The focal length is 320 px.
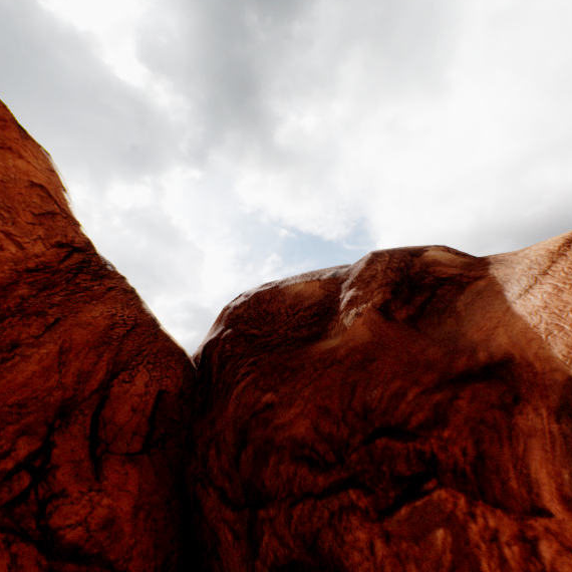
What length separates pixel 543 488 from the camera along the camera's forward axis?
4124mm

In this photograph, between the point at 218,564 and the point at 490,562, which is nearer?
the point at 490,562

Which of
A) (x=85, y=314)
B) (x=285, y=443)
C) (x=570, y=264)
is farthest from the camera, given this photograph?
(x=85, y=314)

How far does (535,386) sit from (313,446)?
4.39 m

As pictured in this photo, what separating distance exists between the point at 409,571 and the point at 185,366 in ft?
30.7

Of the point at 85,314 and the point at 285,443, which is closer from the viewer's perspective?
the point at 285,443

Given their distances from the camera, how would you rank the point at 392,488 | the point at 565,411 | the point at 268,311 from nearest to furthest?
the point at 565,411 → the point at 392,488 → the point at 268,311

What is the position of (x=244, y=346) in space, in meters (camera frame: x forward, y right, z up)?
(11.62, -1.49, -2.25)

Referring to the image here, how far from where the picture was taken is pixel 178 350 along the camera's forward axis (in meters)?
12.1

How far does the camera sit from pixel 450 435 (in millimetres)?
5295

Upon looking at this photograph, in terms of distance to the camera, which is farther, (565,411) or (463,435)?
(463,435)

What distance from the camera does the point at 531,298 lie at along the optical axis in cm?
593

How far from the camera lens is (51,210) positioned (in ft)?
32.8

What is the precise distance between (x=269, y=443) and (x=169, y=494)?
4.15 metres

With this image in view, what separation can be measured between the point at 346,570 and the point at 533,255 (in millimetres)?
7176

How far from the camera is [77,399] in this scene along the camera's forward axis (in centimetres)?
828

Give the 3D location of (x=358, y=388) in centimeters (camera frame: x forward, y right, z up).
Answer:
(697, 162, -230)

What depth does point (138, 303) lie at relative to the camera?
39.0ft

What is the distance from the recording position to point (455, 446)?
5.13 m

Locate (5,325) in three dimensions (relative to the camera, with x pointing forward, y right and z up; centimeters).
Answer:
(786, -671, -98)

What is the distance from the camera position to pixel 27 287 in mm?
8752

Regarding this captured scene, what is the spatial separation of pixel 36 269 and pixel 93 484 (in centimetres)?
587

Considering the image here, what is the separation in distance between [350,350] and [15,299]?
8.64 meters
